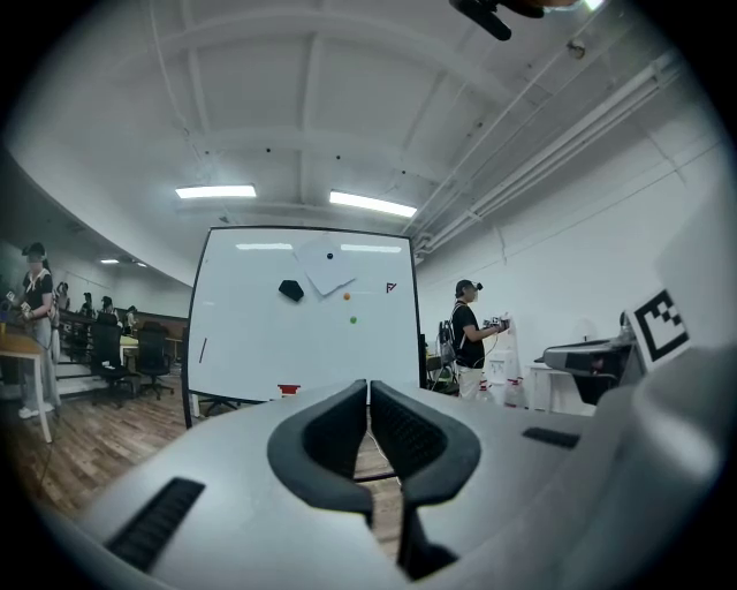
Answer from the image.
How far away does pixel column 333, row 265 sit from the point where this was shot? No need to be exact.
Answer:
88 centimeters.
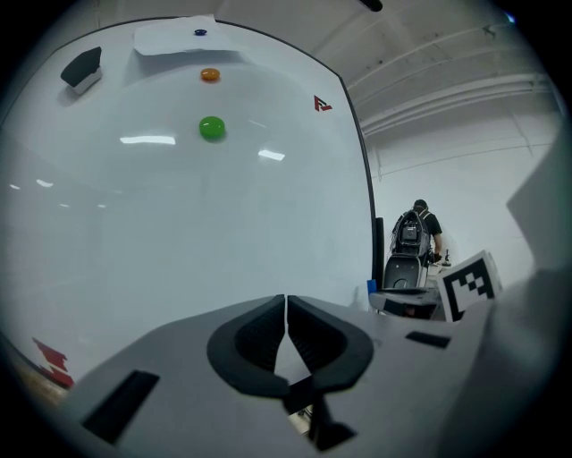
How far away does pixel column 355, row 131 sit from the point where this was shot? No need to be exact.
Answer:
30 centimeters.
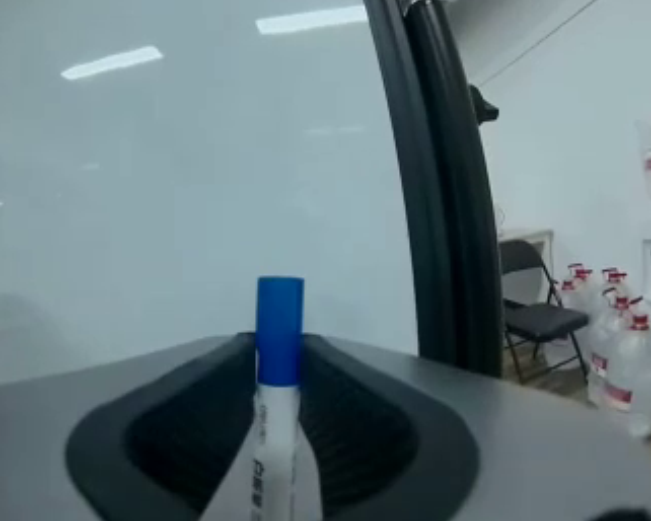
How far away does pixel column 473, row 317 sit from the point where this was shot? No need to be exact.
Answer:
15 centimeters.
